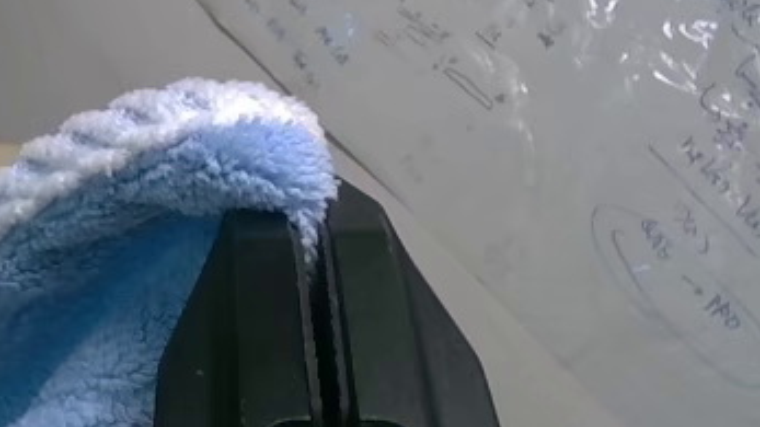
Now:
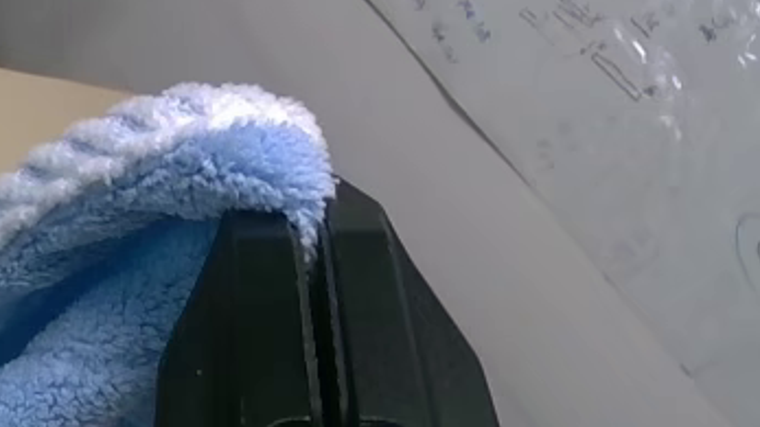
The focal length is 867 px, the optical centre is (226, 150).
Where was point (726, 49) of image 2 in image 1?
[563, 53]
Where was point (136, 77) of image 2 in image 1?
[6, 129]
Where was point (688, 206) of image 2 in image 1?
[546, 205]
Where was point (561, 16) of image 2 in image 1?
[412, 34]
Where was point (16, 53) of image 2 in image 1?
out of view
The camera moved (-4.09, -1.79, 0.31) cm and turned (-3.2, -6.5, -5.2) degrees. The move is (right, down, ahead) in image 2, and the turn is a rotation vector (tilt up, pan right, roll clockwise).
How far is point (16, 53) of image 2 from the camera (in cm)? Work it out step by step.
In image 1: out of view, so can't triangulate
Depth by eye: about 175.3 cm
